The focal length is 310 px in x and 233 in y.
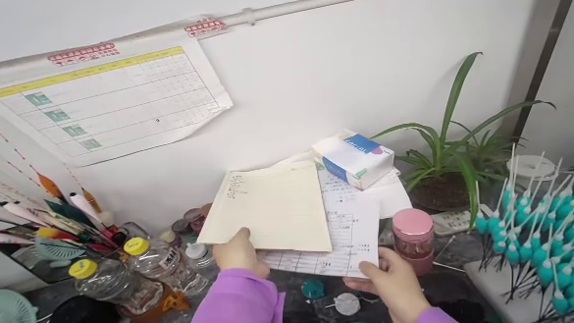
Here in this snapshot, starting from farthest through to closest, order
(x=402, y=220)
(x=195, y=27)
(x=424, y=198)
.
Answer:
(x=424, y=198)
(x=402, y=220)
(x=195, y=27)

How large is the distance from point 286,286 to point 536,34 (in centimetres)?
75.5

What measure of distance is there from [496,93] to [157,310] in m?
0.889

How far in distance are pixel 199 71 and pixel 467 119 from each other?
0.601 m

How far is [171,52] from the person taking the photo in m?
0.423

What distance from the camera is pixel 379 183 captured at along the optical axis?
0.562m

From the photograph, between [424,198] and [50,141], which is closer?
[50,141]

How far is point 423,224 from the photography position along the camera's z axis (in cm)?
45.4

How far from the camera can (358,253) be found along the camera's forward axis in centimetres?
45.9

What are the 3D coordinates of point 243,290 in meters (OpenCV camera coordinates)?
(-0.043, 0.174, 0.346)

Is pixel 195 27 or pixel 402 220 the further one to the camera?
pixel 402 220

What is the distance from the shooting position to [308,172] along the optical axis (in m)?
0.610

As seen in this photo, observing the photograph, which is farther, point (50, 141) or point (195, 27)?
point (50, 141)

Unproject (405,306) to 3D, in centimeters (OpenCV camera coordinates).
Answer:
(13.1, 20.8, 35.5)

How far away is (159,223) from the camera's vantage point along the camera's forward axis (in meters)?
0.737

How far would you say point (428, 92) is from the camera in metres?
0.587

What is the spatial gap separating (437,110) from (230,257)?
52.6 cm

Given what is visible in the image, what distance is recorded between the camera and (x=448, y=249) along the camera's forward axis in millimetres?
608

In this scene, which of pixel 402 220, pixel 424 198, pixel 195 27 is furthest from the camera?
pixel 424 198

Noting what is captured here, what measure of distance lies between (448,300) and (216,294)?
0.385 m

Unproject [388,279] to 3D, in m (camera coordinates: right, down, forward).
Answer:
(0.121, 0.182, 0.382)

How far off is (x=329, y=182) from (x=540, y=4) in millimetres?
536

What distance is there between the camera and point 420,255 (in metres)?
0.540
